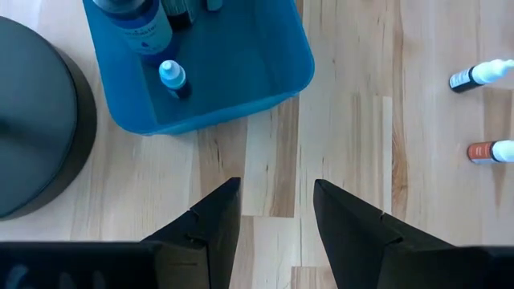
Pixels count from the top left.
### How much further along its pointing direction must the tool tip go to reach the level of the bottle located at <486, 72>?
127 mm

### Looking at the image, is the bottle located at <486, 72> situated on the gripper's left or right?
Right

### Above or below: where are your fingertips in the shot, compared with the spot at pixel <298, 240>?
Above

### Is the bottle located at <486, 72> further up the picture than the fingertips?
Yes

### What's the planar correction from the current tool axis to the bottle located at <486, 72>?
Right 179 mm, up 41 mm

